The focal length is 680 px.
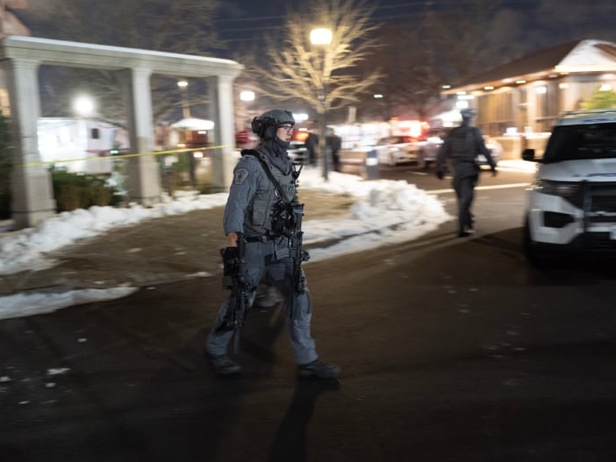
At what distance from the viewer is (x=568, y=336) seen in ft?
18.5

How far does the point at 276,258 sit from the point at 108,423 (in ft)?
5.04

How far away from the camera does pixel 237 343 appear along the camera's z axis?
190 inches

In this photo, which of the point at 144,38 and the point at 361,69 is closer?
the point at 144,38

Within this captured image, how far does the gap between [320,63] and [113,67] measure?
15767mm

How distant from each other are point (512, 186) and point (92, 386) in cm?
1520

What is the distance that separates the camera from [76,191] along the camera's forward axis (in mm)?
13382

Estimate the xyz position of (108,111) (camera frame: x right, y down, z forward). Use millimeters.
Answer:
(-8995, -5402, 30609)

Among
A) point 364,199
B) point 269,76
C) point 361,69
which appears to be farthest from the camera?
point 361,69

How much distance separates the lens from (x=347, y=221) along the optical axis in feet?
38.9

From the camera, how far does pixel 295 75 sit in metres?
30.1

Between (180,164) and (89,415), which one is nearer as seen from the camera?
(89,415)

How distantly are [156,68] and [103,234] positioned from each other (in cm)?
542

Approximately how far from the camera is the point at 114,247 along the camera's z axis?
404 inches

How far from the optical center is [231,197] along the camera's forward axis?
460cm

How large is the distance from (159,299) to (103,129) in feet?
80.9

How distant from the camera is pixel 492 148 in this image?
1002 inches

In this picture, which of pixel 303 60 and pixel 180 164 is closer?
pixel 180 164

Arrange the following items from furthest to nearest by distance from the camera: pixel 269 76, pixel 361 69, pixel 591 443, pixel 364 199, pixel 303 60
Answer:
pixel 361 69
pixel 269 76
pixel 303 60
pixel 364 199
pixel 591 443

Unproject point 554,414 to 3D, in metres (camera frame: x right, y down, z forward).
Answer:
(1.49, 1.11, 4.13)

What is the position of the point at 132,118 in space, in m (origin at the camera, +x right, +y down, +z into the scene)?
(-3.92, -2.50, 15.09)

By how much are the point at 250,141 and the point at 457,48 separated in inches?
1608

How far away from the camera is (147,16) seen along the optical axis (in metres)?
29.2
